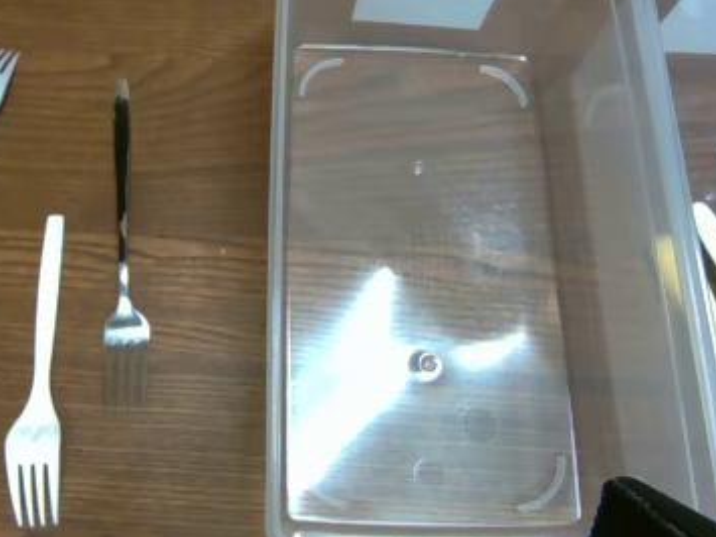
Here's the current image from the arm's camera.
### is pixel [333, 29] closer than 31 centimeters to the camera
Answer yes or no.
No.

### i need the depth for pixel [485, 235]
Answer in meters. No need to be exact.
Approximately 0.40 meters.

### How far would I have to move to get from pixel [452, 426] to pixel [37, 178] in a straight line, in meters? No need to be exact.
0.28 meters or so.

